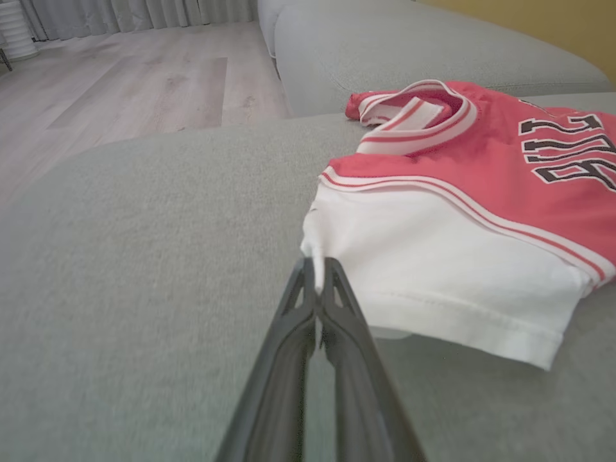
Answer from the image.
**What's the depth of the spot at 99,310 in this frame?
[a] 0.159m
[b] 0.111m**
[a] 0.159m

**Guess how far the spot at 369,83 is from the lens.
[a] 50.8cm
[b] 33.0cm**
[a] 50.8cm

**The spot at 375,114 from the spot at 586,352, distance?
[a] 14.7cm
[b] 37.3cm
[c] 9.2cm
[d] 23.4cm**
[d] 23.4cm

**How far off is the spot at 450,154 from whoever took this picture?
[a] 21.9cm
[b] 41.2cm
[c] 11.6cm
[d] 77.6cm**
[a] 21.9cm

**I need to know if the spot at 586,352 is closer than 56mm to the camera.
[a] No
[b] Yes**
[a] No

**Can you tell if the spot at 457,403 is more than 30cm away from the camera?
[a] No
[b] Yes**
[a] No

